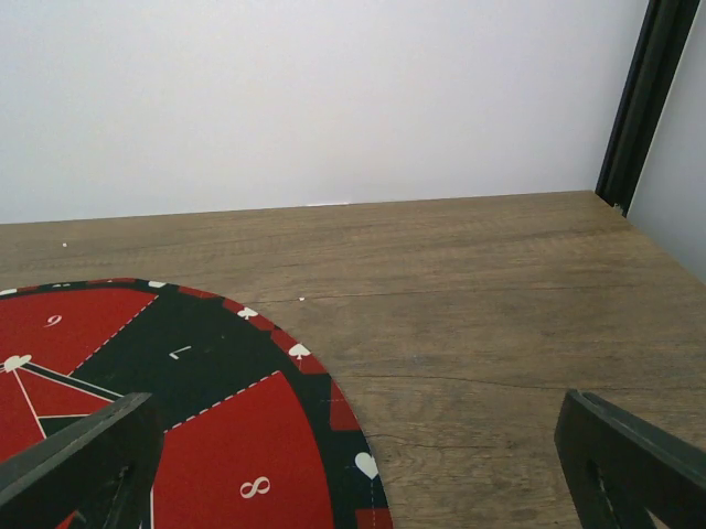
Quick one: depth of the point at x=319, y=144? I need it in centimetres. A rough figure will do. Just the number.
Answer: 47
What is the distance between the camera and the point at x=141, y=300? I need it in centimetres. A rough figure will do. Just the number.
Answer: 34
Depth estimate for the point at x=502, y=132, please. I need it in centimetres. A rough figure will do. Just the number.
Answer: 47
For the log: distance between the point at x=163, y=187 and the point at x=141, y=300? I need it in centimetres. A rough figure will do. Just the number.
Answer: 20
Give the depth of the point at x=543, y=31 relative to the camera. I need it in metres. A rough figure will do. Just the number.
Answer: 0.41
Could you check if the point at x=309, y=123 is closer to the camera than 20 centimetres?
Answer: Nope
